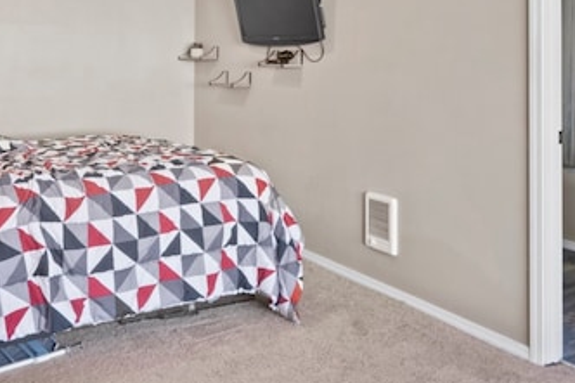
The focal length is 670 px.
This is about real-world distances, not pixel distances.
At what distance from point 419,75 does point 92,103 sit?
2684mm

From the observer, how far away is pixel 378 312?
135 inches

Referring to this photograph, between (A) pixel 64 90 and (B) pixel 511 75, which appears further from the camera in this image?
(A) pixel 64 90

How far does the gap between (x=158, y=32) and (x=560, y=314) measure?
3591 mm

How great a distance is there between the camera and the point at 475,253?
126 inches

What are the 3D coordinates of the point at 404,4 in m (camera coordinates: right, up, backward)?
(0.60, 0.97, -3.40)

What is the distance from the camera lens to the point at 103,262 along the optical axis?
286cm

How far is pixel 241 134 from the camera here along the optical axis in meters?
4.88

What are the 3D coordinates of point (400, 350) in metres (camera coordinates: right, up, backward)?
(0.48, -0.68, -2.99)

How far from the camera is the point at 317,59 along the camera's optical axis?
4036 mm

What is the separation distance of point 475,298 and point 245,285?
3.52 feet

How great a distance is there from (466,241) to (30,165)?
213 centimetres

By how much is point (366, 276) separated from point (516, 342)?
102 centimetres

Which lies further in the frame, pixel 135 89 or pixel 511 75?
pixel 135 89

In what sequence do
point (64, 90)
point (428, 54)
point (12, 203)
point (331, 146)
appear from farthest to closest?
1. point (64, 90)
2. point (331, 146)
3. point (428, 54)
4. point (12, 203)

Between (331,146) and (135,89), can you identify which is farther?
(135,89)

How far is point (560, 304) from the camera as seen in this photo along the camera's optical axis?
2926mm

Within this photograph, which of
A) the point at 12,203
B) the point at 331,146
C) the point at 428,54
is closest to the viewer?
the point at 12,203

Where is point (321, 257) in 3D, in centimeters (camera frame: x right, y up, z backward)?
(20, -40, -420)

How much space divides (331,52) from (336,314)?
1.52m

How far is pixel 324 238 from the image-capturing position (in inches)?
164

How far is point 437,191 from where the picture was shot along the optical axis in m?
3.35

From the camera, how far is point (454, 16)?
3.14 meters
